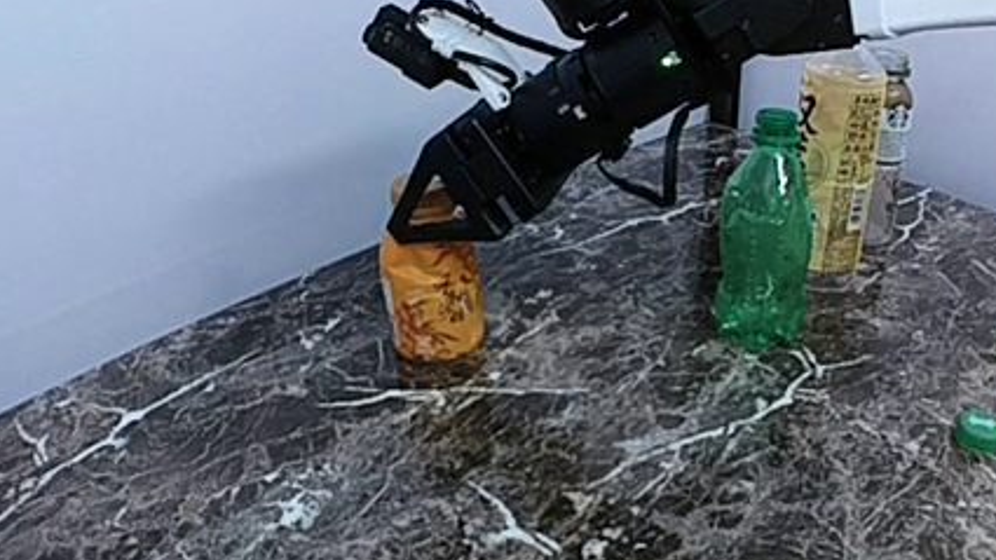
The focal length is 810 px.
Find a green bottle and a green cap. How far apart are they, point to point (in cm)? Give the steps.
Green bottle: pixel (765, 200), depth: about 47.3 cm
Green cap: pixel (980, 432), depth: about 43.2 cm
Difference in the image plane: about 18.8 cm
Depth difference = 47.3 - 43.2 = 4.1 cm
Distance = sqrt(difference in the image plane^2 + depth difference^2) = sqrt(18.8^2 + 4.1^2) = 19.2 cm
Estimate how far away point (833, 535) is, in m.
0.388
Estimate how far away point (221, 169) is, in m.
0.584
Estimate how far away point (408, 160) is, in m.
0.712
